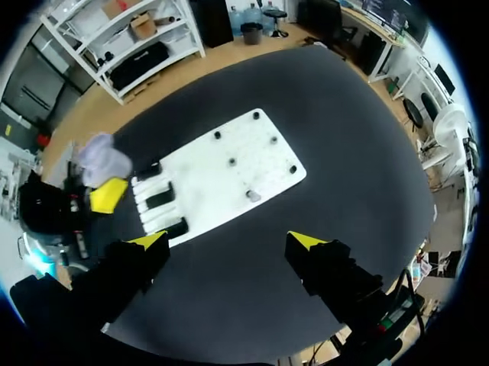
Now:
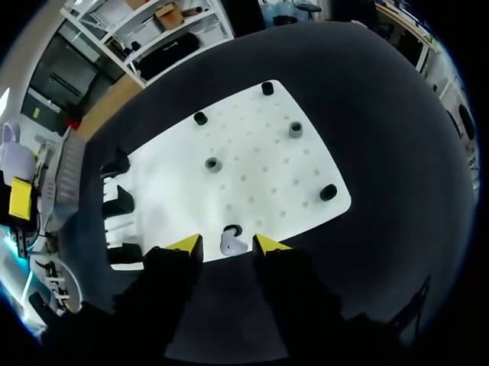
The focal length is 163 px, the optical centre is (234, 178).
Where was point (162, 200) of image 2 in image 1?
[199, 187]
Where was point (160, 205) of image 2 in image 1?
[198, 191]
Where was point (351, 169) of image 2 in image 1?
[305, 158]
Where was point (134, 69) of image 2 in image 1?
[106, 80]
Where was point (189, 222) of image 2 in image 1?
[222, 196]
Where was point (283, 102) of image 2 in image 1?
[265, 124]
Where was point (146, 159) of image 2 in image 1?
[178, 164]
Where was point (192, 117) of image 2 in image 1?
[210, 134]
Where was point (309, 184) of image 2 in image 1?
[284, 167]
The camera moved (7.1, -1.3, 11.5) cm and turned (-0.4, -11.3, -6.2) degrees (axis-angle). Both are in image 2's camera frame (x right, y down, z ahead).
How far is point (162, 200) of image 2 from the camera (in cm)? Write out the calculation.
In image 1: (199, 187)
Lens distortion: too large to triangulate
Estimated depth ≈ 15.9 cm
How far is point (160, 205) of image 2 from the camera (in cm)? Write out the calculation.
In image 1: (198, 191)
Lens distortion: too large to triangulate
Estimated depth ≈ 15.7 cm
